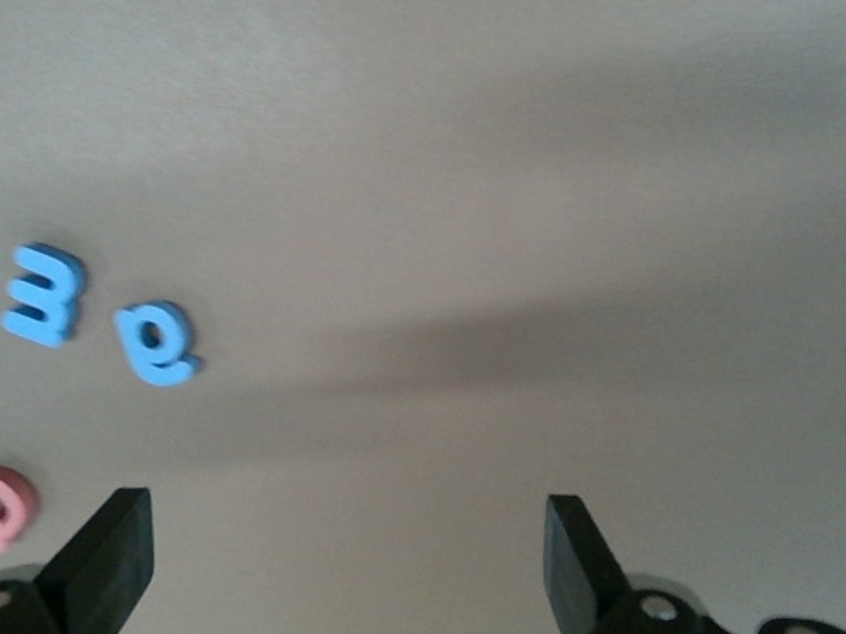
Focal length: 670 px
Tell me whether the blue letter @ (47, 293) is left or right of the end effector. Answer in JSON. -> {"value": "left"}
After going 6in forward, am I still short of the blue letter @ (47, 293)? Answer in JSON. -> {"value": false}
